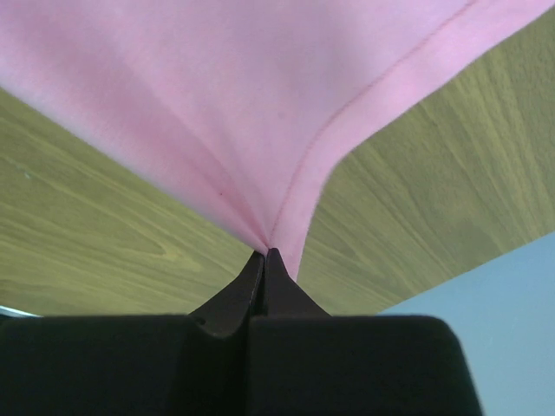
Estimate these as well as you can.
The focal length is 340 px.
Is the point at (447, 32) more in the foreground than the point at (362, 158)? Reply YES or NO. YES
dist the point at (449, 264) to the point at (215, 247)? [meters] 0.183
Which of the point at (530, 152) and the point at (449, 264) is the camera farther from? point at (449, 264)
What distance is the point at (483, 242) from the camera at? [meters] 0.250
